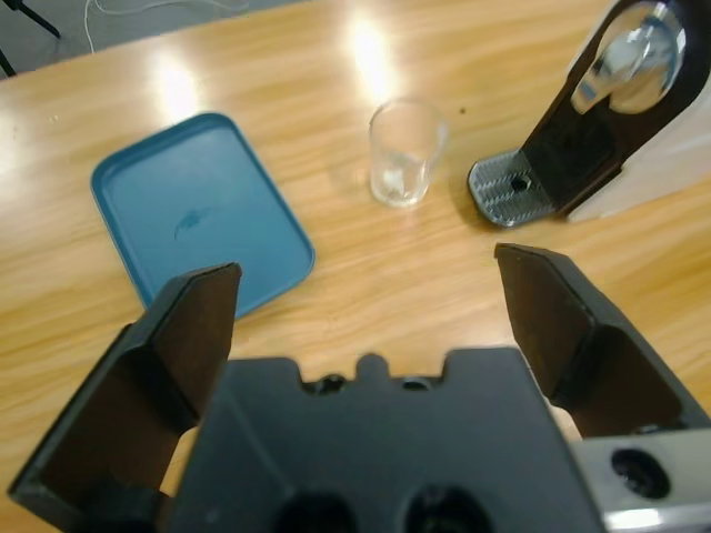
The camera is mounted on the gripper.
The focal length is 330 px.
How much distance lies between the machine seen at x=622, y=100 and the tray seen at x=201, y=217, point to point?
about 381 millimeters

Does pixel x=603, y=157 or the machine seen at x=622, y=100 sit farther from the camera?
pixel x=603, y=157

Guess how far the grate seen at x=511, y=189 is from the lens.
about 348 millimeters

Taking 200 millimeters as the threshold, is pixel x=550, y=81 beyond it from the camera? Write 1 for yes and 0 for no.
1

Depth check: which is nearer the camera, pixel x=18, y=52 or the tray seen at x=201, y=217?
the tray seen at x=201, y=217

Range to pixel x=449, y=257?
about 352 millimeters

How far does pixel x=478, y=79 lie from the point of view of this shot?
about 419 millimeters

